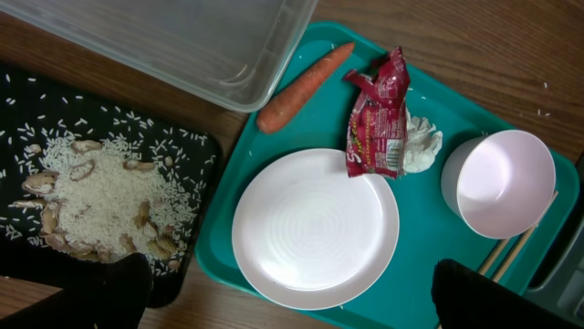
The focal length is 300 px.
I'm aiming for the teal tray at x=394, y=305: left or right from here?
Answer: Right
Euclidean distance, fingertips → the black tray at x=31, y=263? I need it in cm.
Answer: Roughly 34.3 centimetres
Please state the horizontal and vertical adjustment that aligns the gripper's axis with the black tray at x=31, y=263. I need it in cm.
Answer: 26.7 centimetres to the left; 15.0 centimetres down
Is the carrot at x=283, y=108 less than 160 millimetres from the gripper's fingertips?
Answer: No
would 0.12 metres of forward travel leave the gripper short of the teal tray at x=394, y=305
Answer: Yes
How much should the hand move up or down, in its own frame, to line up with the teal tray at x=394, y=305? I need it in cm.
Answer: 25.7 centimetres down
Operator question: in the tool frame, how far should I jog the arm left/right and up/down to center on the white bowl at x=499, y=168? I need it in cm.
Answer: 25.6 centimetres to the right; 9.1 centimetres down
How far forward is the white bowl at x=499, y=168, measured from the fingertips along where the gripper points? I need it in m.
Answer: Roughly 0.254 metres
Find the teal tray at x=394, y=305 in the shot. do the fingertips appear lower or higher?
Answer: Higher
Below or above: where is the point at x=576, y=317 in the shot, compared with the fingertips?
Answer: Below
